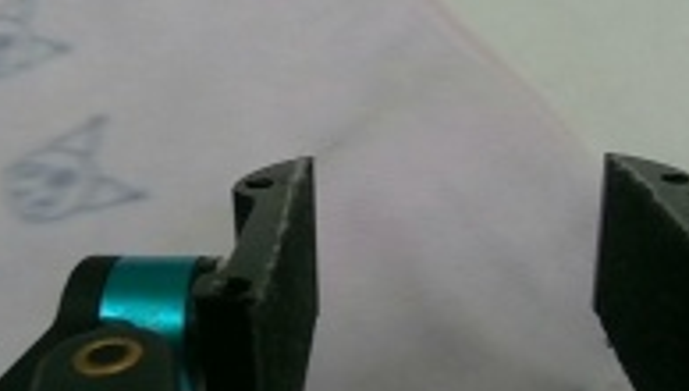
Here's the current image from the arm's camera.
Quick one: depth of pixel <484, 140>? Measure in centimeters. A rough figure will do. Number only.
16
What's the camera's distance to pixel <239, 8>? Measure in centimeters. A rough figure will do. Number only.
19
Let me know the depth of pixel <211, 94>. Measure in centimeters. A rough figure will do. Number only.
18
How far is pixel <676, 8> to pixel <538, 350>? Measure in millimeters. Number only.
87
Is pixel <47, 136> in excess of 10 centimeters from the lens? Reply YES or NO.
YES.
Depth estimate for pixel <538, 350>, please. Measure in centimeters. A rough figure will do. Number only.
14
